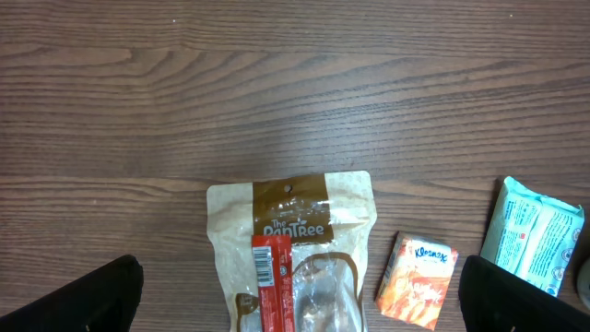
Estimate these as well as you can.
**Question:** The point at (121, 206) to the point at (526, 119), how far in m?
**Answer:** 0.404

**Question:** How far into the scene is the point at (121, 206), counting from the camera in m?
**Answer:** 0.284

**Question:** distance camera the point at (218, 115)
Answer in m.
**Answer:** 0.286

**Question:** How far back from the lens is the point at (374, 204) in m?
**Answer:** 0.289

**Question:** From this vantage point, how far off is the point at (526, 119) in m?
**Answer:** 0.292

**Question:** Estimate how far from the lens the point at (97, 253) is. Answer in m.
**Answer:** 0.284

